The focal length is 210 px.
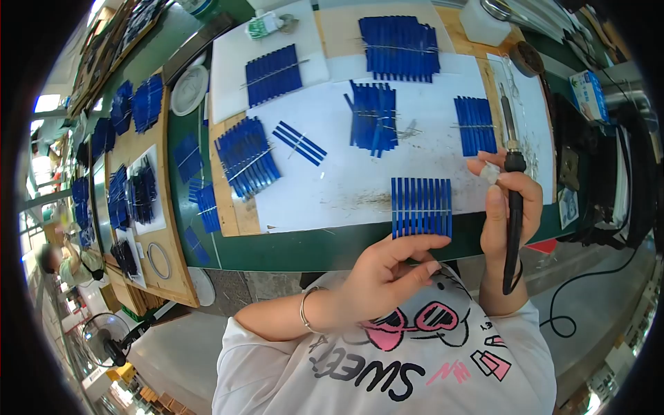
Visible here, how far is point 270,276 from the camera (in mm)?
1145

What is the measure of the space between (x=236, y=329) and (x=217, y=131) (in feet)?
0.913

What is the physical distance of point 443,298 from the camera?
0.254m

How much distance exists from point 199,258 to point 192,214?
80 millimetres

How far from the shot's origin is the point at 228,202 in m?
0.250

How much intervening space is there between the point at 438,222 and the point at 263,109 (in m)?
0.238

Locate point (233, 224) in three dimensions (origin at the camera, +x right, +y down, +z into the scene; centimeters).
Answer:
(-14.8, 1.9, 25.4)

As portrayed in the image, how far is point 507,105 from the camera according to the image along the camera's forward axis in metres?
0.136

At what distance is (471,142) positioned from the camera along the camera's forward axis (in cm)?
20.3

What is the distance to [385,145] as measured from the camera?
0.704ft

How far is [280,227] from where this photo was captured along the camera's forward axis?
0.245m

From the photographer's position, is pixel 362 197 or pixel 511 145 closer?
pixel 511 145

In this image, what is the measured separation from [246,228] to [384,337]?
0.705ft

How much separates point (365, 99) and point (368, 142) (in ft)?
0.157

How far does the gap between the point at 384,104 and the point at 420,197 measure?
0.107 meters

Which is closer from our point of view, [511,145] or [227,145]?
[511,145]

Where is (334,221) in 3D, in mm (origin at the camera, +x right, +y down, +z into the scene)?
(-12, 13, 237)

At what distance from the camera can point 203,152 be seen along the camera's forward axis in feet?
0.884

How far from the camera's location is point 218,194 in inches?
9.85

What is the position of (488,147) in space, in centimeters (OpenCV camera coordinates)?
(16.6, -7.4, 19.9)
